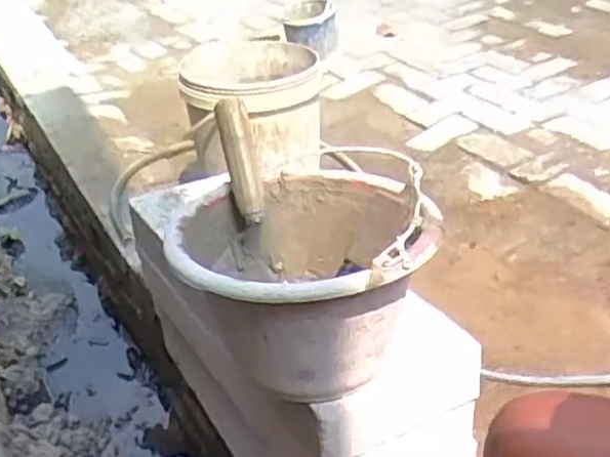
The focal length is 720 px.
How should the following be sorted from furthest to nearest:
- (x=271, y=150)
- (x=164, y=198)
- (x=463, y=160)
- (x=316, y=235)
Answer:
(x=463, y=160)
(x=271, y=150)
(x=164, y=198)
(x=316, y=235)

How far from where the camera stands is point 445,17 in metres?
2.236

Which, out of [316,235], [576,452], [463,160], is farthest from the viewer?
[463,160]

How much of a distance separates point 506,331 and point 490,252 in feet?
0.762

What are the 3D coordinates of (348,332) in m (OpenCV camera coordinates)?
(0.037, 0.089, 0.611)

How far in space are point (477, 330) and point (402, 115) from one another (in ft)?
2.561

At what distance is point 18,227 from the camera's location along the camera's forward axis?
2.188 meters

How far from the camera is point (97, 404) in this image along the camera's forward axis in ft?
5.320

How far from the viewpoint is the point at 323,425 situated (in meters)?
0.658

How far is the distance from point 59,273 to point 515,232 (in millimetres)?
1235

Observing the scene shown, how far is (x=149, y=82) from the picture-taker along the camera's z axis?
2137 mm

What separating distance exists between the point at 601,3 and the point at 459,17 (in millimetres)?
459

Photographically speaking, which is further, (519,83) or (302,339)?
(519,83)

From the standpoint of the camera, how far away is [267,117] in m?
1.340

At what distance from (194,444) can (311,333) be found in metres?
0.933

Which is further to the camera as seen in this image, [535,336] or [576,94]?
[576,94]

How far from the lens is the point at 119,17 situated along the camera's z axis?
2761 millimetres

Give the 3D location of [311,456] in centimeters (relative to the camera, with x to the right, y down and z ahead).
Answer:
(0.6, 21.9, 68.7)

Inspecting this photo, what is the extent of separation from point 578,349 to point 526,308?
115 millimetres

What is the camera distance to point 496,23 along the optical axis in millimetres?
2222

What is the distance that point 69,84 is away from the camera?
225.0cm

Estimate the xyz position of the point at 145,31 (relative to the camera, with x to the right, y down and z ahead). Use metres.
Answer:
(-0.569, -0.704, 2.591)
